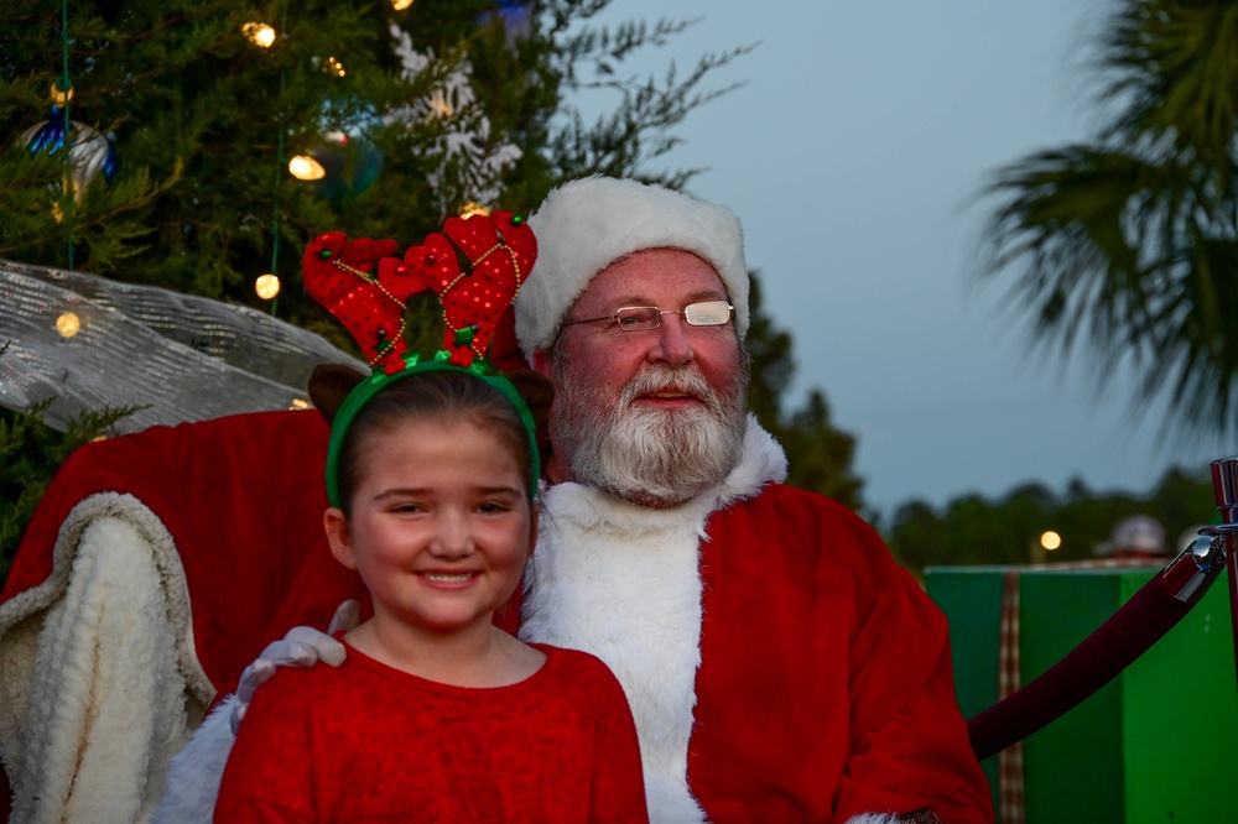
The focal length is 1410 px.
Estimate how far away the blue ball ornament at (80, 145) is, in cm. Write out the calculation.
Opposite edges: (50, 88), (114, 176)
Actual size ~ 22.4 cm
Size in the image = sqrt((114 - 50)**2 + (176 - 88)**2) = 109 px
Depth = focal length * actual size / size in the image = 1410 * 22.4 / 109 = 289.8 cm
